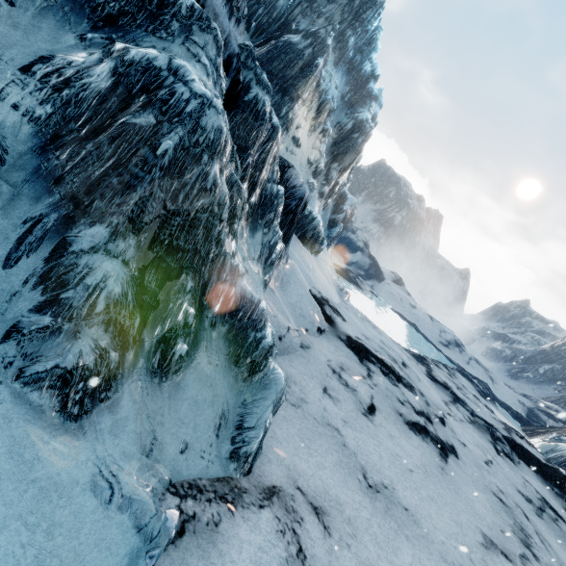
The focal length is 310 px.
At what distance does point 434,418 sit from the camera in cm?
1050

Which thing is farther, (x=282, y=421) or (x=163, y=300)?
(x=282, y=421)

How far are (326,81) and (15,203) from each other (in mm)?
18610

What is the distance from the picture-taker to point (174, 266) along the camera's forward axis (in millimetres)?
3048

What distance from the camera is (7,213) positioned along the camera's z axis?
221 cm

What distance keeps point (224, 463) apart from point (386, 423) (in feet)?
18.2

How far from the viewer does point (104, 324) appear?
248cm

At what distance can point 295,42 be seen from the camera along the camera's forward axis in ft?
44.9

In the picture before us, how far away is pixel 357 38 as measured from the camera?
56.5 ft

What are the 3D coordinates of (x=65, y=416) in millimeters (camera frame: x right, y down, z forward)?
(-1560, 955, 2274)

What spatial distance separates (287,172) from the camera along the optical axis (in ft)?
27.9

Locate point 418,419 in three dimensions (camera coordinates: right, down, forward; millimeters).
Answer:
(4009, 4021, 9173)

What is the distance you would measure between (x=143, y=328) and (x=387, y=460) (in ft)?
19.1

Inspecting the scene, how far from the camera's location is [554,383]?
54669 mm

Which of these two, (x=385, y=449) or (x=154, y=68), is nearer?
(x=154, y=68)

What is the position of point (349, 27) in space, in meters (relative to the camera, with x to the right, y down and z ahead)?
(3.72, -14.24, 16.66)

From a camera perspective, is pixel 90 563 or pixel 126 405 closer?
pixel 90 563

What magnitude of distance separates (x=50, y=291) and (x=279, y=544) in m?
3.27

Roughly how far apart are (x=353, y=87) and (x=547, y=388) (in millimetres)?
62836

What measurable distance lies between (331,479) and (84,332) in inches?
171

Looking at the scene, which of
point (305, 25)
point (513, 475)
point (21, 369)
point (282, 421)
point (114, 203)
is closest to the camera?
point (21, 369)

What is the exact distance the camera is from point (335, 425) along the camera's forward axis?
6114mm

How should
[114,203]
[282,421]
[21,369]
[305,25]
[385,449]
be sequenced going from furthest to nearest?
1. [305,25]
2. [385,449]
3. [282,421]
4. [114,203]
5. [21,369]
